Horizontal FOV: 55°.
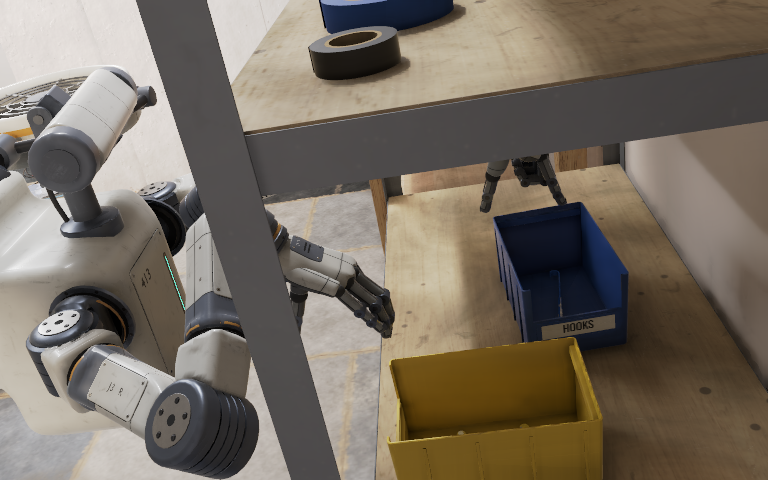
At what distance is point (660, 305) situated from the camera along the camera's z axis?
1.145 metres

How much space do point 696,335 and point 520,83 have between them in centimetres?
77.8

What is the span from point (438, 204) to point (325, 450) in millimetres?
1071

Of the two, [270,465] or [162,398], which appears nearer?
[162,398]

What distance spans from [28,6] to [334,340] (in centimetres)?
219.6

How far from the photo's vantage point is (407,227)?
1.517 m

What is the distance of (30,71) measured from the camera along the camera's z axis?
135.30 inches

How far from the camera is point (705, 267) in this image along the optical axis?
45.27 inches

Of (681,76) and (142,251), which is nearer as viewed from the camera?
(681,76)

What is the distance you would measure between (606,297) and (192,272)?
2.190ft

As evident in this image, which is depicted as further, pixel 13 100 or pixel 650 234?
pixel 650 234

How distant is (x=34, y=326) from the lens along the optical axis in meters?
0.931

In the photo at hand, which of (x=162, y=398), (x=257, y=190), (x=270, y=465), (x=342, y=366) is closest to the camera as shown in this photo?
(x=257, y=190)

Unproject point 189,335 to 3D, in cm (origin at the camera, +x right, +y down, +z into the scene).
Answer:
(-19.0, 9.4, 72.2)

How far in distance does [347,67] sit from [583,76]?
0.158 metres

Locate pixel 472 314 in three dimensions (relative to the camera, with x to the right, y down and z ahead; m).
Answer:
(0.145, 0.122, 1.210)

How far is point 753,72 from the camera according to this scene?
409mm

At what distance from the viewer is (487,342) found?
113.9 centimetres

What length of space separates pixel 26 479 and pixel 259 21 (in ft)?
6.904

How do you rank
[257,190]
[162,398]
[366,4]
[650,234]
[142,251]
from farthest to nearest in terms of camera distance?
[650,234], [142,251], [162,398], [366,4], [257,190]

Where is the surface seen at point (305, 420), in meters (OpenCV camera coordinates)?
(-0.057, 0.132, 0.538)

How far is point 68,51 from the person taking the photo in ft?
11.199

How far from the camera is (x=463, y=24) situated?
57.4 cm
